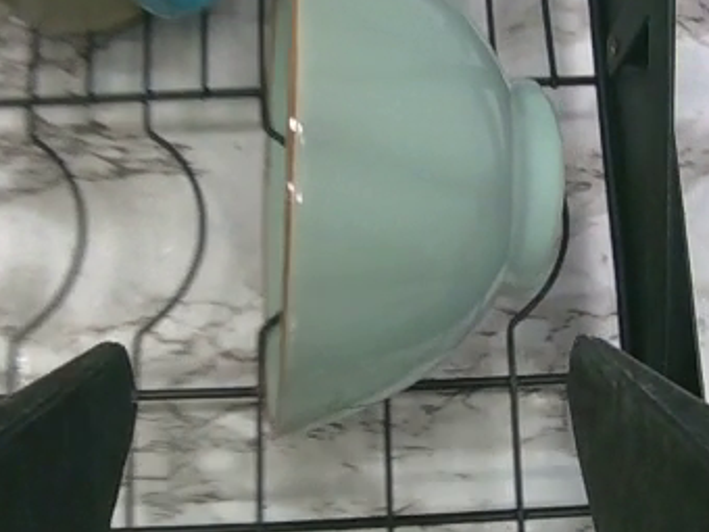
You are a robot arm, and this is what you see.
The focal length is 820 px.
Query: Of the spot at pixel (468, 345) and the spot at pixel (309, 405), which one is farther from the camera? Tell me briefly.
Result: It's the spot at pixel (468, 345).
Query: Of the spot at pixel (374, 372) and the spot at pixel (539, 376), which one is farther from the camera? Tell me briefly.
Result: The spot at pixel (539, 376) is farther.
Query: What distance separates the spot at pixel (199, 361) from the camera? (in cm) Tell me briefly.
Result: Close to 26 cm.
